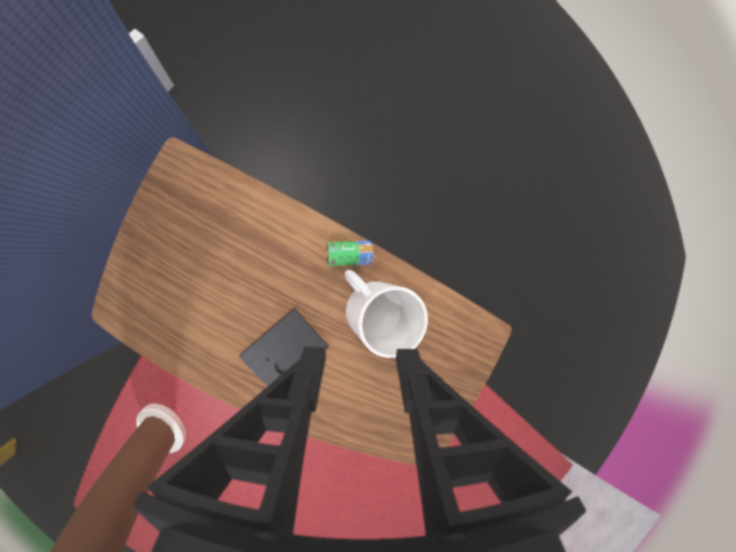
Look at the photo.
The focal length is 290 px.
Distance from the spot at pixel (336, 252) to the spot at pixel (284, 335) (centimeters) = 13.8 centimetres
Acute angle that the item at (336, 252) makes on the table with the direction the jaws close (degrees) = 4 degrees
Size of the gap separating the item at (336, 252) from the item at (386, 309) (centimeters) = 1.3 centimetres
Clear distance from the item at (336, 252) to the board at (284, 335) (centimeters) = 7.6 centimetres
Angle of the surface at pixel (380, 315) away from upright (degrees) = 90 degrees
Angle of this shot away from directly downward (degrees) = 15 degrees
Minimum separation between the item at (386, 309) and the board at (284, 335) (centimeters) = 4.3 centimetres
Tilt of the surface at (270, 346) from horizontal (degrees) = 0 degrees
